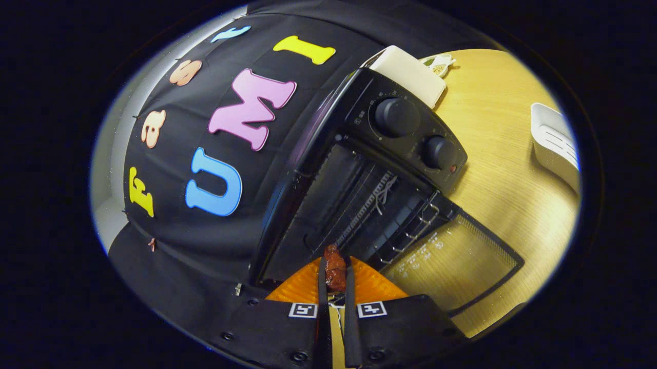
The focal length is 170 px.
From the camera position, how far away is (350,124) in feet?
0.348

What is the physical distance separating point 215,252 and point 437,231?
100.3cm

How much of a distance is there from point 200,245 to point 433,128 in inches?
42.66

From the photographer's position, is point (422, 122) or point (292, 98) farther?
point (292, 98)

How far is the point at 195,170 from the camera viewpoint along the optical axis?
57.9 centimetres

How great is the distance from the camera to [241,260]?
752 millimetres

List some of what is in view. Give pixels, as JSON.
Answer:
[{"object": "toaster oven", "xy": [359, 169]}, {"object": "wire rack", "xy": [369, 205]}, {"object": "white tray", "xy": [554, 141]}, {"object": "wooden table", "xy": [503, 169]}]

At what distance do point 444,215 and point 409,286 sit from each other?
0.119 meters

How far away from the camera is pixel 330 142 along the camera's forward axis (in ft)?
0.362

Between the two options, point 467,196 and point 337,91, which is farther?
point 467,196

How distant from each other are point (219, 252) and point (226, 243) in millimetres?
94

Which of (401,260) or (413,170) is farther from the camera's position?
(401,260)

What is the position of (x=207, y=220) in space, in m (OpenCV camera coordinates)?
(-0.637, 0.167, 0.664)

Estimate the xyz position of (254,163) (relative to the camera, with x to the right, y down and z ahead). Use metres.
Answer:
(-0.332, -0.133, 0.642)

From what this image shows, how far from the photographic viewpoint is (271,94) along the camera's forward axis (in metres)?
0.543

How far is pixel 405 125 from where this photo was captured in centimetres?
10.6

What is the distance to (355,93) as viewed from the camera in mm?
96

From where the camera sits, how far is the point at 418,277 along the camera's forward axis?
16.9 cm
